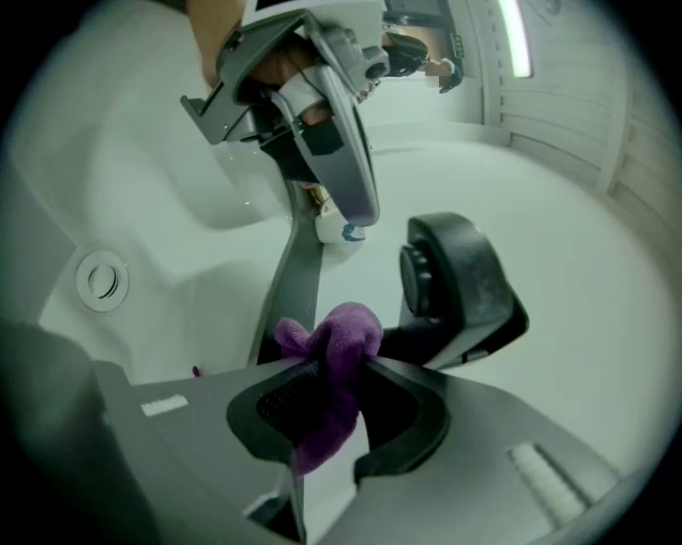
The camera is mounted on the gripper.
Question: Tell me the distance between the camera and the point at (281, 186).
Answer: 0.233 m

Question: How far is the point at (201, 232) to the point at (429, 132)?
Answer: 2.138 m

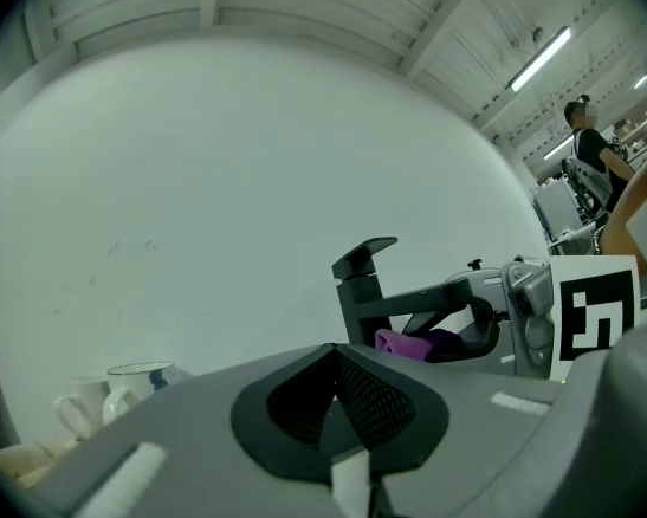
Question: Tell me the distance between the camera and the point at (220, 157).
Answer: 0.280 m

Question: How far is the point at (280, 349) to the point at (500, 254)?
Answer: 0.751 m

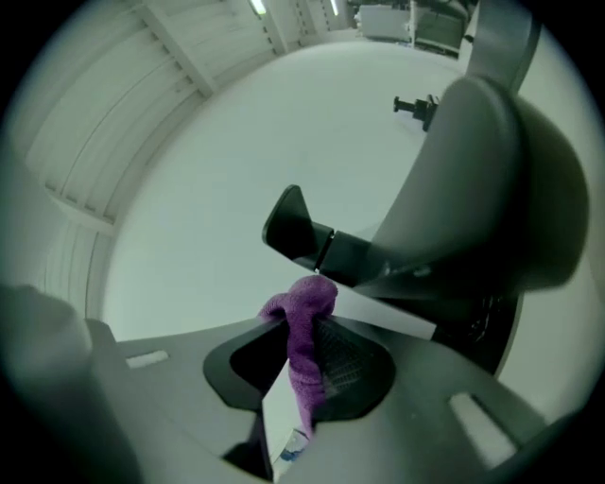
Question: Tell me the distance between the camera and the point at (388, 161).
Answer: 0.203 m

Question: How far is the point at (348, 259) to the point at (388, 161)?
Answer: 0.208 m

